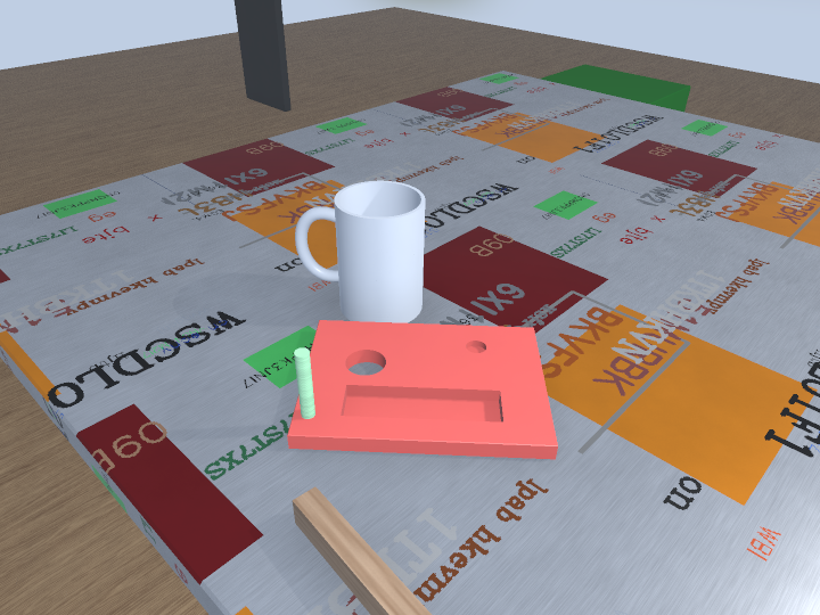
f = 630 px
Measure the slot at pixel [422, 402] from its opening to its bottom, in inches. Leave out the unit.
0.4
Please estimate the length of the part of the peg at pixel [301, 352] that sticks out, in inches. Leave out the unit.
2.0
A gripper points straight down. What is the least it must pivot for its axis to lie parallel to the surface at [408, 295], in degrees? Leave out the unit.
0
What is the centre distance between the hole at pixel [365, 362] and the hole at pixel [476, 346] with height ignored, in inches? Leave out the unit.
3.3
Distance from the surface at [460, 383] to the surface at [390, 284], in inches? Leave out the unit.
3.9
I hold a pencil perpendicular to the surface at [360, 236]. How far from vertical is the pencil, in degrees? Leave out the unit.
90
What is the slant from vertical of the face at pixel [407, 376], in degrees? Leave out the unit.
90
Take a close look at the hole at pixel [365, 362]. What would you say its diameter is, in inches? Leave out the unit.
1.2
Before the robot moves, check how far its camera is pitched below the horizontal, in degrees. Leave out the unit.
34
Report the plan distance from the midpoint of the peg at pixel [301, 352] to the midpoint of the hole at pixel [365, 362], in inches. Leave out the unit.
2.5
